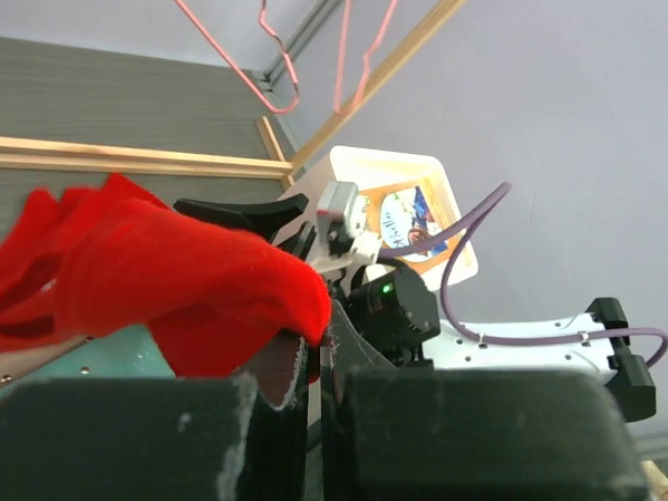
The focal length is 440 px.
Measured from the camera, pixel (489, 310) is 86.1 centimeters away.
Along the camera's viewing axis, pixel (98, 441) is 3.0 centimeters out.
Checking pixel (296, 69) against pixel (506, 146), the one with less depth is pixel (506, 146).
